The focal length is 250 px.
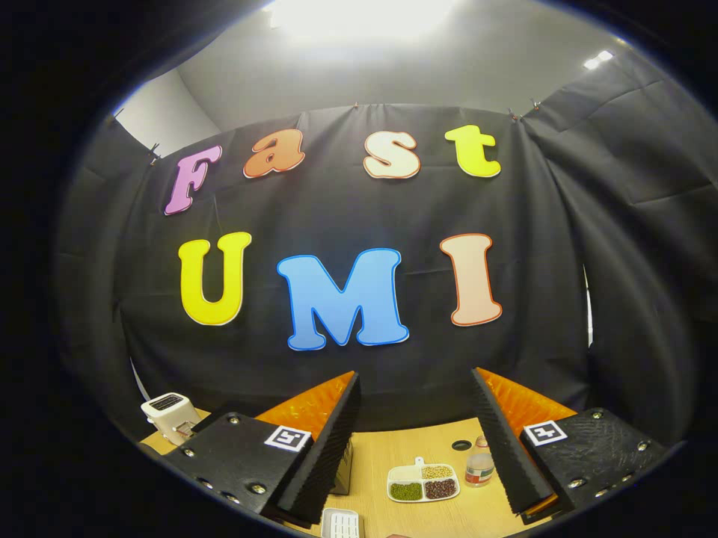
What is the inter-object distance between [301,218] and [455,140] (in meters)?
0.61

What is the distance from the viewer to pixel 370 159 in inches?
27.12

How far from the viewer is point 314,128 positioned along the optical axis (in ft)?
2.38

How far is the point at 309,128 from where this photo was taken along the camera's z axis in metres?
0.72

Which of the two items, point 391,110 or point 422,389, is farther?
point 391,110

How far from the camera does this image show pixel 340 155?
0.70 metres

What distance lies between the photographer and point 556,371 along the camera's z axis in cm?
47.9

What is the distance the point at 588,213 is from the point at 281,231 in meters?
0.92

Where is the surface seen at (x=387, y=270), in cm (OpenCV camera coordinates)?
(7.7, 0.3, 63.7)

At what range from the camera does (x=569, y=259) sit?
0.51 meters

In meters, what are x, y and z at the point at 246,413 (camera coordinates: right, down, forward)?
(-0.426, 0.544, 0.605)

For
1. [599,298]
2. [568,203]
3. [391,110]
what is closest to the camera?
[599,298]

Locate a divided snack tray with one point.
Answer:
(424, 482)

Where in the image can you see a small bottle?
(480, 467)

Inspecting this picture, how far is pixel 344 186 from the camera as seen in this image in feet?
2.23

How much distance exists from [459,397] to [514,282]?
433 mm

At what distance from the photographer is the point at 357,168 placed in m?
0.69

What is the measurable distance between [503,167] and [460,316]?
0.61m

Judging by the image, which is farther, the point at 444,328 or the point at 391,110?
the point at 391,110
